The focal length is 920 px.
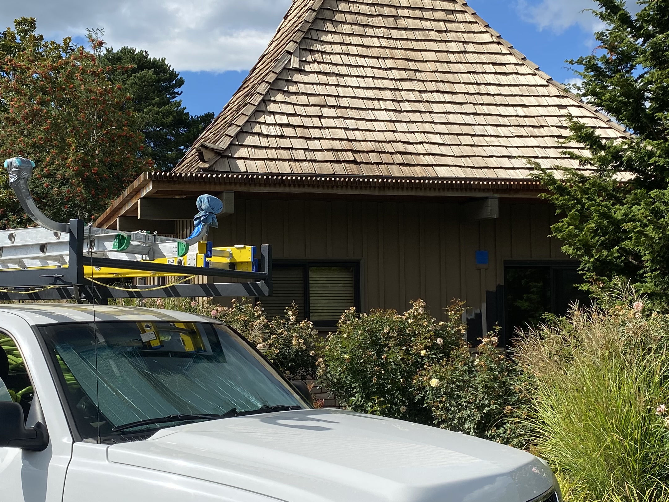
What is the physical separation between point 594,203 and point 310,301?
3.55 m

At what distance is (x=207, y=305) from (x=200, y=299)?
2.36 ft

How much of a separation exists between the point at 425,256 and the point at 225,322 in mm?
4417

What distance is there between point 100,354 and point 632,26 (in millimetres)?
8808

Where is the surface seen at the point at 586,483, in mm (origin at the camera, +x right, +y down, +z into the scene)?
(1587, 1471, 5933)

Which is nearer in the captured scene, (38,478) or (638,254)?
(38,478)

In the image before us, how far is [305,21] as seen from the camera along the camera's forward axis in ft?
43.1

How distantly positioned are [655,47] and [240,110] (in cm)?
490

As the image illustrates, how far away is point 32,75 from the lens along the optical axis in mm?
23019

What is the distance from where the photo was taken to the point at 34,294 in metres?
5.17

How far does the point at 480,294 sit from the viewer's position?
12300 mm

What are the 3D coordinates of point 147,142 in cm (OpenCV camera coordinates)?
(-777, -450, 3775)

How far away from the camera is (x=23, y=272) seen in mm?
4044

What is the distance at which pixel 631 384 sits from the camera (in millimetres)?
6234

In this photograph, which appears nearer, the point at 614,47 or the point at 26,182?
the point at 26,182

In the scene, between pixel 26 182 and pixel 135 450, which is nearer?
pixel 135 450

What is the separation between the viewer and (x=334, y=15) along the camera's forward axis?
13416mm

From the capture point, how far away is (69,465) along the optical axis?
3.50 meters

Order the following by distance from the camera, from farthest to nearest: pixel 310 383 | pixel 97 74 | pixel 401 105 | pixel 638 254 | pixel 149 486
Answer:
pixel 97 74 → pixel 401 105 → pixel 638 254 → pixel 310 383 → pixel 149 486

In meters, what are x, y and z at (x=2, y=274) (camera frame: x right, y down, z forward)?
(-1.53, 0.11, 4.13)

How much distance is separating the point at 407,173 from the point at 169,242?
702cm

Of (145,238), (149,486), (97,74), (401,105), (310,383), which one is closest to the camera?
(149,486)

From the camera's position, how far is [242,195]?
37.0ft
